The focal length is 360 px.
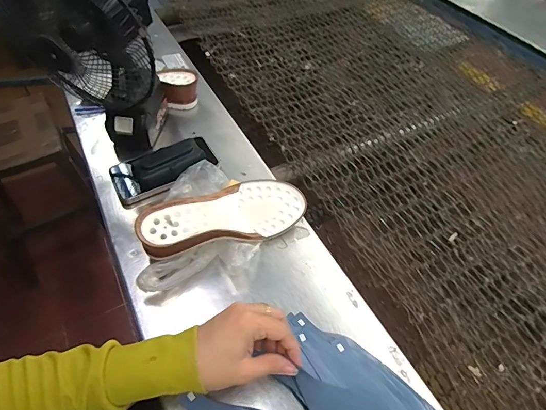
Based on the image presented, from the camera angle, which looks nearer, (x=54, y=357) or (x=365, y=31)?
(x=54, y=357)

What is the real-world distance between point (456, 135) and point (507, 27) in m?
0.532

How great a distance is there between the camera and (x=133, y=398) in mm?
319

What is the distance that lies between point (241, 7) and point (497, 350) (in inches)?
37.04

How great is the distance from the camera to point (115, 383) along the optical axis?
0.976 ft

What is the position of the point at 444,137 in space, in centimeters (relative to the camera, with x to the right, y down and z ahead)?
(32.6, -13.1, 71.3)

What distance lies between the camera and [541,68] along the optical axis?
34.42 inches

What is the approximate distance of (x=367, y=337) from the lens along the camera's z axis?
0.435 metres

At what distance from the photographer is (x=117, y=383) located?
11.76 inches

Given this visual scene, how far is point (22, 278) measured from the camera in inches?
50.72

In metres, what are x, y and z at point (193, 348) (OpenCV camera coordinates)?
(-0.071, 0.126, 0.315)

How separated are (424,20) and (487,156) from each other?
525 millimetres

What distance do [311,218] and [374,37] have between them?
1.678 feet

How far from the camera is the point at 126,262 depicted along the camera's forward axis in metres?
0.463

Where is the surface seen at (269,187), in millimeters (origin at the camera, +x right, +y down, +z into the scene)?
(-6, -25, 524)

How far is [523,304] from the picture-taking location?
0.526 m

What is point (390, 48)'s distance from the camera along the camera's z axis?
2.948ft

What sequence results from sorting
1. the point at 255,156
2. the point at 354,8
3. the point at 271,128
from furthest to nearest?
the point at 354,8 > the point at 271,128 > the point at 255,156

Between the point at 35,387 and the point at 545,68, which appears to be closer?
the point at 35,387

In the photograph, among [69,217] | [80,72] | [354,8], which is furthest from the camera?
[69,217]

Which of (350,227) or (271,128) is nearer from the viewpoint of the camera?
(350,227)

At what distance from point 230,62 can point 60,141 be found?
1.806 ft

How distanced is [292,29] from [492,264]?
71.7 centimetres
